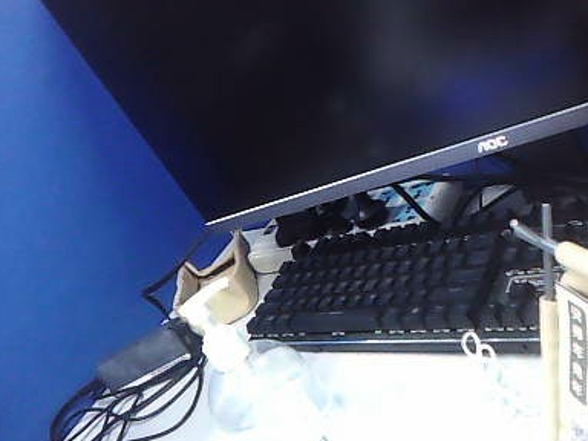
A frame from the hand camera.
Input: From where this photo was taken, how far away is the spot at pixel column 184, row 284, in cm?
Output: 88.3 cm
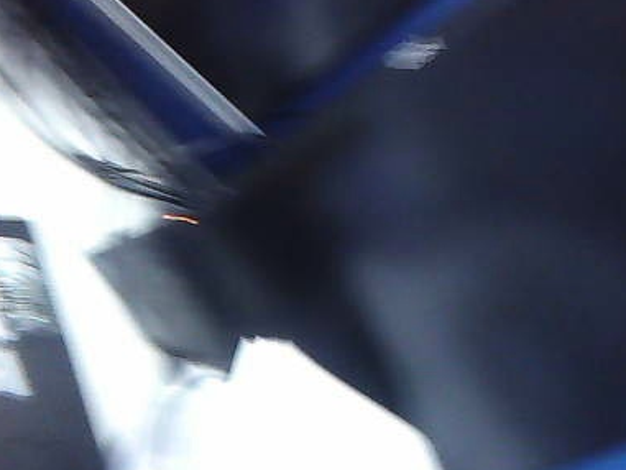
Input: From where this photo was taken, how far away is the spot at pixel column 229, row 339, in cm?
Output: 67.7 cm
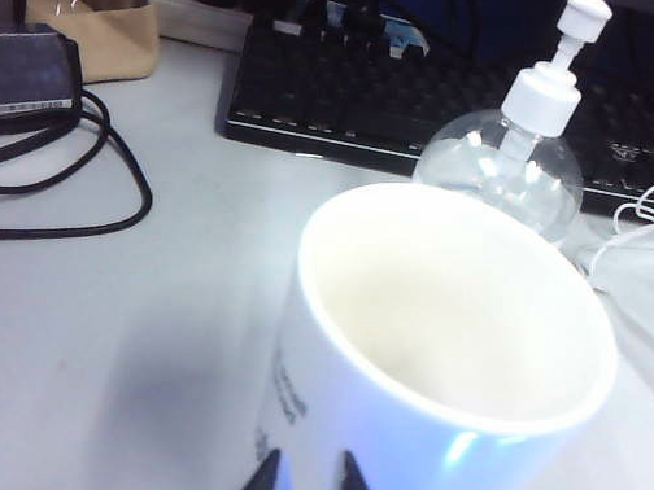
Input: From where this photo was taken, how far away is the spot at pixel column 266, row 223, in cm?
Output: 33.8 cm
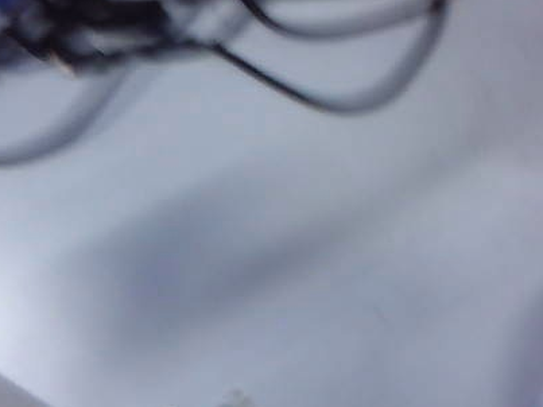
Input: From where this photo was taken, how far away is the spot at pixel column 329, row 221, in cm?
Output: 24.4 cm
